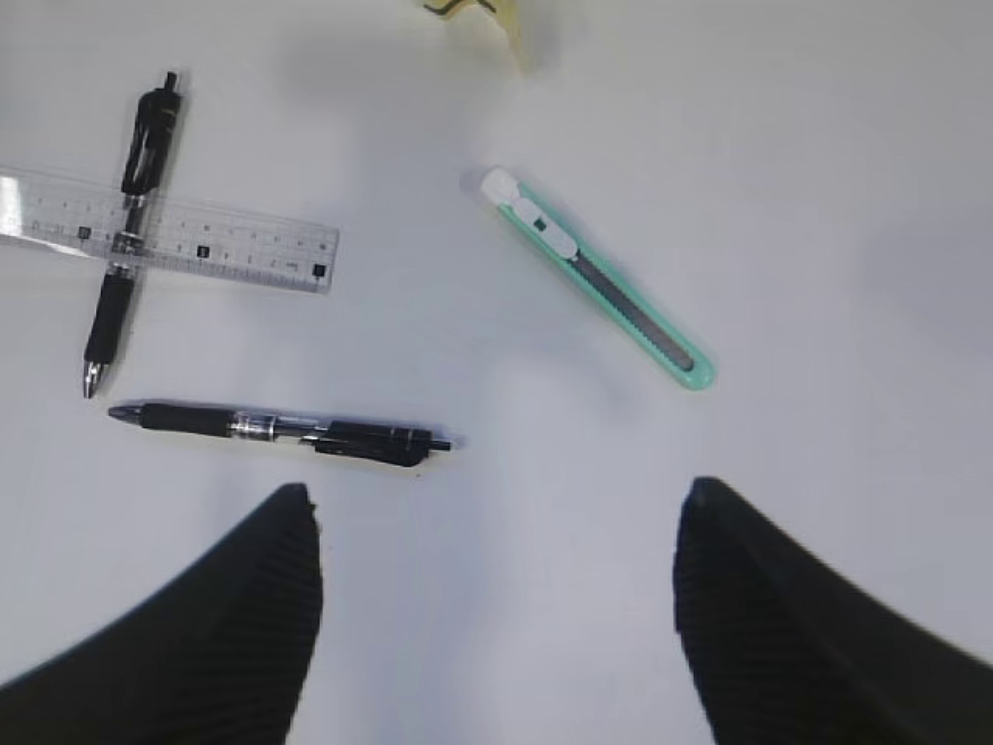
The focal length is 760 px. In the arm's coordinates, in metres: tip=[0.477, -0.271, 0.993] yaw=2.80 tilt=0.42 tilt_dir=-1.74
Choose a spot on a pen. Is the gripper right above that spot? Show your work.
Pen: pixel (397, 446)
Where the gripper would land: (520, 397)
Offset right in the image ≈ -0.051 m
Offset up in the image ≈ -0.019 m
Image right, in the arm's axes = (cos(yaw), sin(yaw)) = (cos(2.80), sin(2.80)) = (-0.942, 0.335)
Image up, in the arm's axes = (-sin(yaw), cos(yaw)) = (-0.335, -0.942)
Move = offset right · image right + offset up · image up = -0.051 · (-0.942, 0.335) + (-0.019) · (-0.335, -0.942) = (0.054, 0.001) m
Goal = tip + move = (0.477, -0.271) + (0.054, 0.001) = (0.531, -0.270) m
Length of the move = √(0.054² + 0.001²) = 0.054 m
Lined up (within 0.02 m)? 0.054 ≥ 0.02, so no
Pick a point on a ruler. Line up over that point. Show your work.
Ruler: pixel (50, 213)
Where the gripper would land: (520, 397)
Offset right in the image ≈ -0.210 m
Offset up in the image ≈ 0.081 m
Image right, in the arm's axes = (cos(yaw), sin(yaw)) = (cos(2.80), sin(2.80)) = (-0.942, 0.335)
Image up, in the arm's axes = (-sin(yaw), cos(yaw)) = (-0.335, -0.942)
Move = offset right · image right + offset up · image up = -0.210 · (-0.942, 0.335) + 0.081 · (-0.335, -0.942) = (0.171, -0.147) m
Goal = tip + move = (0.477, -0.271) + (0.171, -0.147) = (0.648, -0.418) m
Length of the move = √(0.171² + (-0.147)²) = 0.225 m
Lined up before the move (within 0.02 m)? 0.225 ≥ 0.02, so no
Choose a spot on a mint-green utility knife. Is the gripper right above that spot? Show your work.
Mint-green utility knife: pixel (515, 200)
Where the gripper would land: (520, 397)
Offset right in the image ≈ -0.002 m
Offset up in the image ≈ 0.083 m
Image right, in the arm's axes = (cos(yaw), sin(yaw)) = (cos(2.80), sin(2.80)) = (-0.942, 0.335)
Image up, in the arm's axes = (-sin(yaw), cos(yaw)) = (-0.335, -0.942)
Move = offset right · image right + offset up · image up = -0.002 · (-0.942, 0.335) + 0.083 · (-0.335, -0.942) = (-0.026, -0.079) m
Goal = tip + move = (0.477, -0.271) + (-0.026, -0.079) = (0.451, -0.350) m
Length of the move = √((-0.026)² + (-0.079)²) = 0.083 m
Lined up (within 0.02 m)? 0.083 ≥ 0.02, so no
